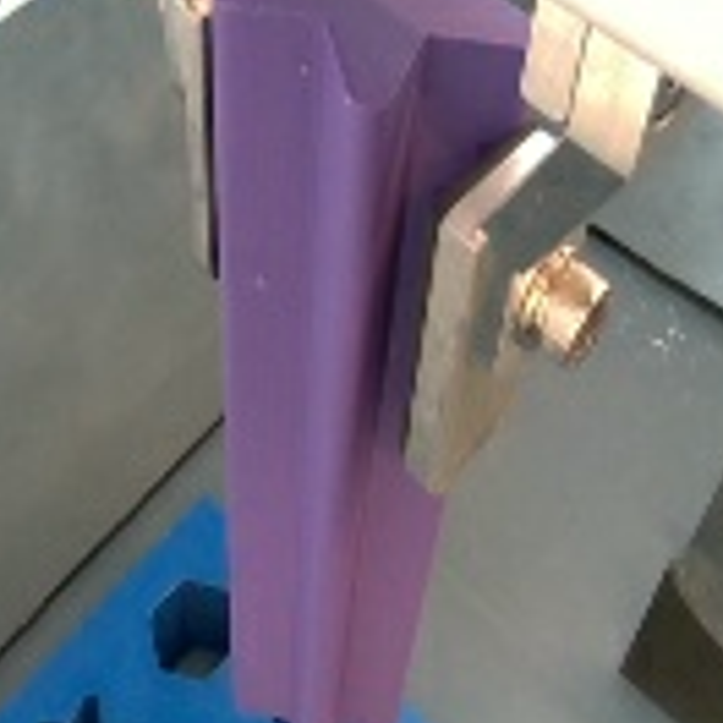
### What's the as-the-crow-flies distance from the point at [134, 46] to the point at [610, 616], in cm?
36.3 centimetres

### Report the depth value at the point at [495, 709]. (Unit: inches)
17.3 inches

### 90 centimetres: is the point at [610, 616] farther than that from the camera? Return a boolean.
false

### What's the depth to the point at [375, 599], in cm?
19.3 centimetres

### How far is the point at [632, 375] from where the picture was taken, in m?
0.575 metres

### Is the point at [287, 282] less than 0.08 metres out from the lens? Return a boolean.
false

